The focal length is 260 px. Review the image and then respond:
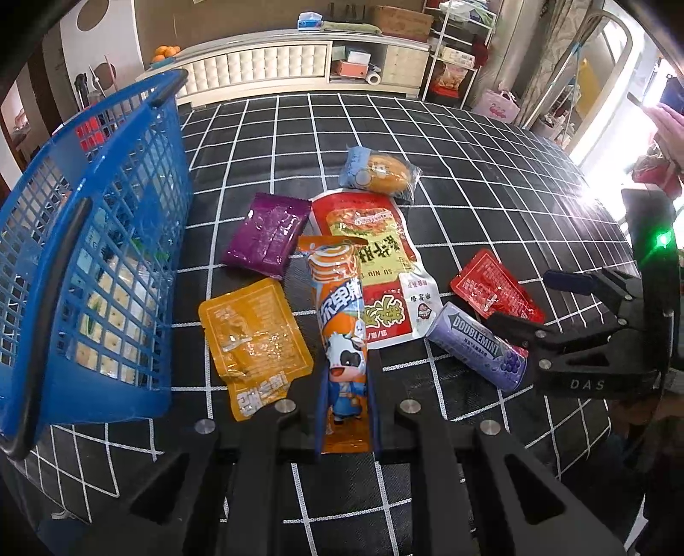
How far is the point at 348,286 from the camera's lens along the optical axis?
0.123m

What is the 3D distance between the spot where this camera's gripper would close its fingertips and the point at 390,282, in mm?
71

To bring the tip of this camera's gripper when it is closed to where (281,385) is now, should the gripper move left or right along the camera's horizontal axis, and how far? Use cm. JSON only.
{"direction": "left", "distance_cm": 3.8}

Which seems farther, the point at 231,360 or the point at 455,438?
the point at 231,360

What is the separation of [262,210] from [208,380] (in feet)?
0.450

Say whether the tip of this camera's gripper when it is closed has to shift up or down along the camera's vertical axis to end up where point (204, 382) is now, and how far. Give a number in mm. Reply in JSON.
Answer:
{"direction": "down", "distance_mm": 29}

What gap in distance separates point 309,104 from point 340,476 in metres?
0.431

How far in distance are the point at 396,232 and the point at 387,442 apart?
16.7 cm

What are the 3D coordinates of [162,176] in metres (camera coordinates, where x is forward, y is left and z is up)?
(0.140, 0.130, 0.078)

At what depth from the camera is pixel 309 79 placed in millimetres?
1099

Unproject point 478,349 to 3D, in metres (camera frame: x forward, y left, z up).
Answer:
(0.160, -0.090, -0.043)

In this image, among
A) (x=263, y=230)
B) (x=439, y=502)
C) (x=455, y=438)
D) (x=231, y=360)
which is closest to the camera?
(x=439, y=502)

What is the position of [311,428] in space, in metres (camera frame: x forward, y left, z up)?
(0.071, 0.010, -0.043)

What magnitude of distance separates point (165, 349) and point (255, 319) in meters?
0.069

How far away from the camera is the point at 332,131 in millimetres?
280

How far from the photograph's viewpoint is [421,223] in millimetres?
225

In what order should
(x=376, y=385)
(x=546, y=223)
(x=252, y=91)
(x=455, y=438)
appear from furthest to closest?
(x=252, y=91) > (x=546, y=223) > (x=376, y=385) > (x=455, y=438)

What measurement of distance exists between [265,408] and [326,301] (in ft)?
0.191

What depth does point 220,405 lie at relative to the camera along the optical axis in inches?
5.59

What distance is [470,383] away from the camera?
16.6cm

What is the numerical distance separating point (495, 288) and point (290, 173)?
0.710 feet

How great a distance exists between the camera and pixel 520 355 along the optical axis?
16.1 cm

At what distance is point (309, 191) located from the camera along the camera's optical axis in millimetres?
225

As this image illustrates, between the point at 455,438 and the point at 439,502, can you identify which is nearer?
the point at 439,502

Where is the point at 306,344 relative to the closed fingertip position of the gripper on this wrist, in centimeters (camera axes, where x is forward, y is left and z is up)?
(3.8, 2.6, -0.4)

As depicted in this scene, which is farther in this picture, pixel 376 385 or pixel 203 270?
pixel 203 270

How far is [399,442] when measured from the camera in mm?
67
